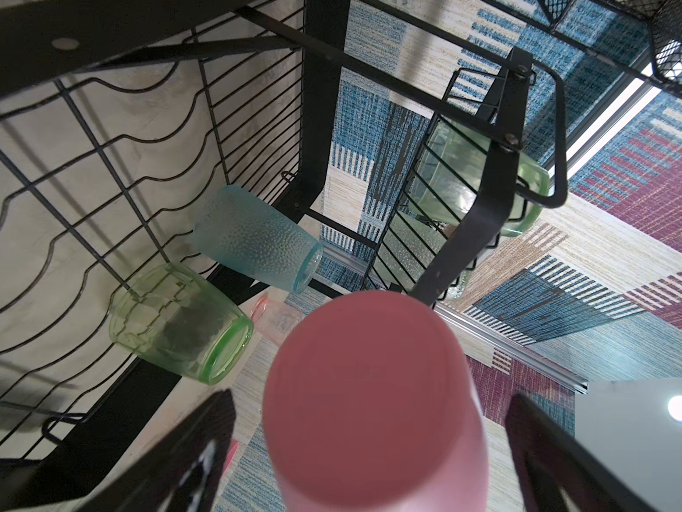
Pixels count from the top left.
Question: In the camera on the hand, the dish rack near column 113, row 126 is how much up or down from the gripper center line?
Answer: up 6.5 cm

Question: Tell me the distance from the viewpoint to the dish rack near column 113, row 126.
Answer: roughly 18.4 cm

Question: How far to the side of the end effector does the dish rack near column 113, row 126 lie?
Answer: left 15.8 cm

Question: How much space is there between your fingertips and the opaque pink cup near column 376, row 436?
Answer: roughly 1.7 cm

